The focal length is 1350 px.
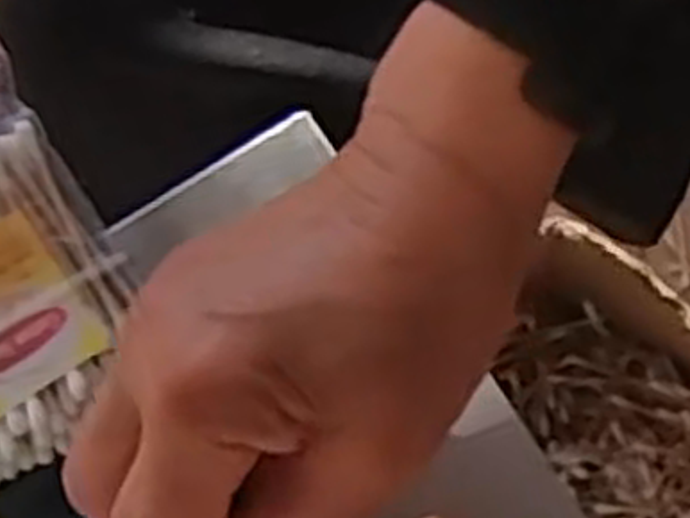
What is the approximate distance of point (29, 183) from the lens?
0.361 meters

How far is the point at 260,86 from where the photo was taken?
387 mm

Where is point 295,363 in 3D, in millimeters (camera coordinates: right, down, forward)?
(-10, 21, 278)

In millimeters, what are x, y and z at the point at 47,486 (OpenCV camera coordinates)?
(-76, 58, 349)

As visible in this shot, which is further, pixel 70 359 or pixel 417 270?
pixel 70 359

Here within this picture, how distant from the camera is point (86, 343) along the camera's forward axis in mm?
348

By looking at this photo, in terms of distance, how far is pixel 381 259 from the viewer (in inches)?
11.10

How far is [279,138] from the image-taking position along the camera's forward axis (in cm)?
37.0

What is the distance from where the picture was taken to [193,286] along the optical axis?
294 mm

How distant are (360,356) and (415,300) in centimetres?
1.6

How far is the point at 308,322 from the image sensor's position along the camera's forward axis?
277 mm

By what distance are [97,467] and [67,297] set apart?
0.058 metres

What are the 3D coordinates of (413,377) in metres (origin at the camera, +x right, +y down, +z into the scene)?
(0.014, 0.025, 0.285)

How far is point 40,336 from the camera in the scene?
0.347 meters

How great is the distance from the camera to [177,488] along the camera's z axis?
0.283m

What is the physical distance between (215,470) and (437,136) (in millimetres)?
84

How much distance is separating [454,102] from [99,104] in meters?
0.148

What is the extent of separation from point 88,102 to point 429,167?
14.6cm

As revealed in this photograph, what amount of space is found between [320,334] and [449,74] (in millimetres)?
62
